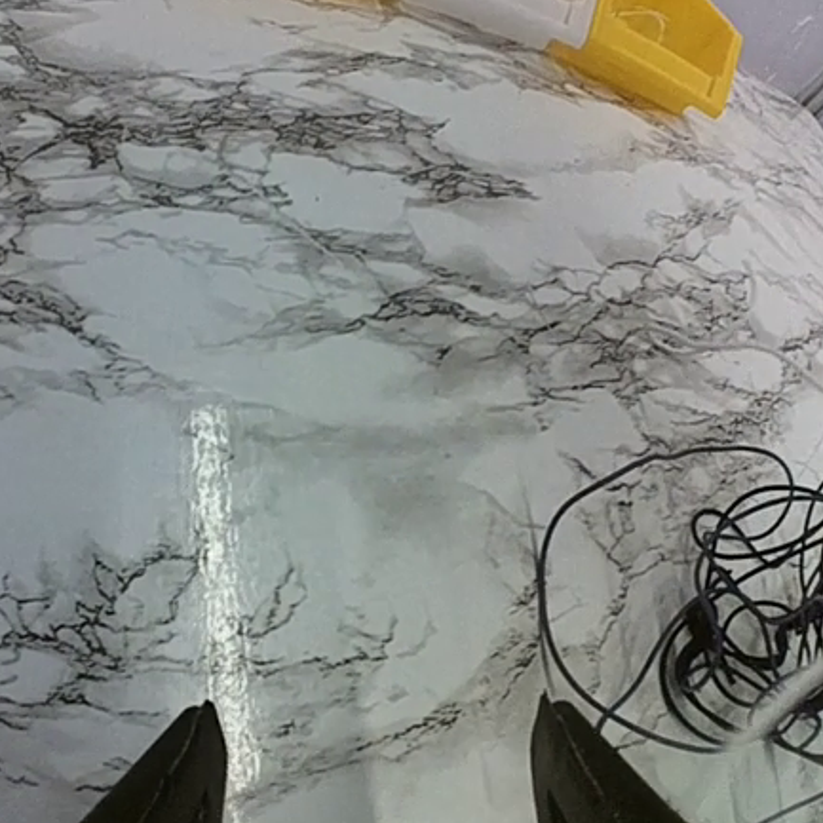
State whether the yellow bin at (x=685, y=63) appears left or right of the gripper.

right

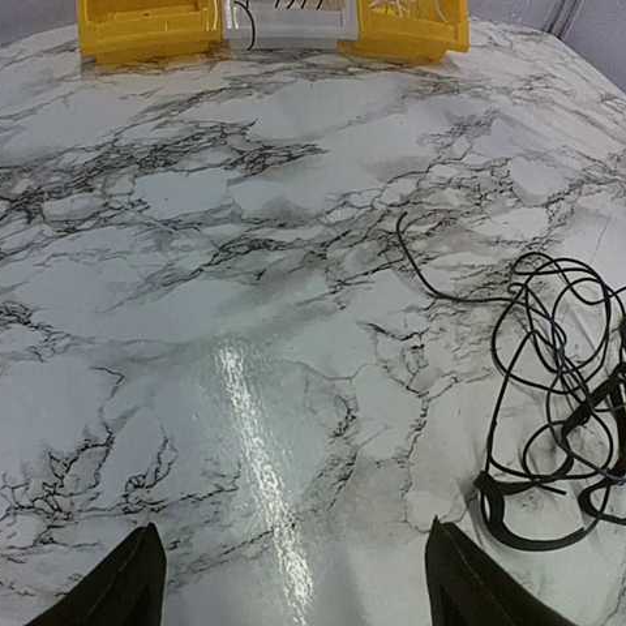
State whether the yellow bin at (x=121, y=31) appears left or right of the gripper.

left

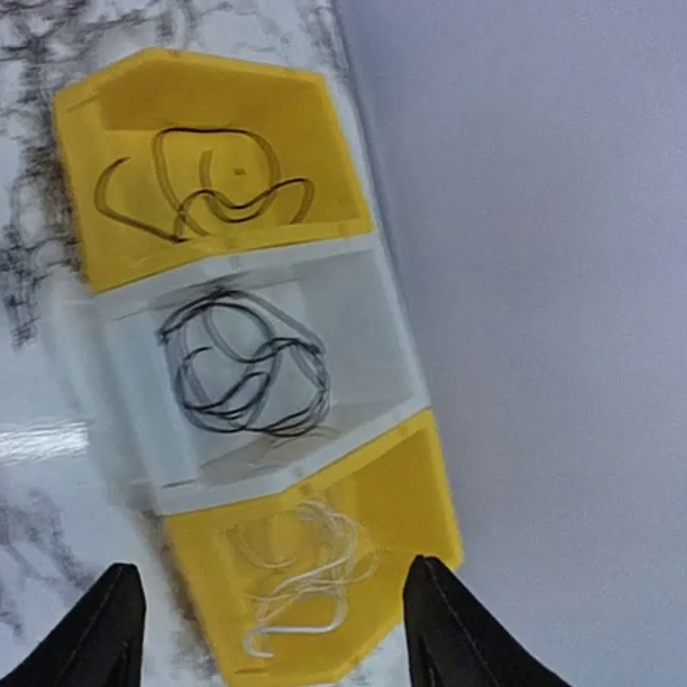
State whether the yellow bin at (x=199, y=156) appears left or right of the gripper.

left

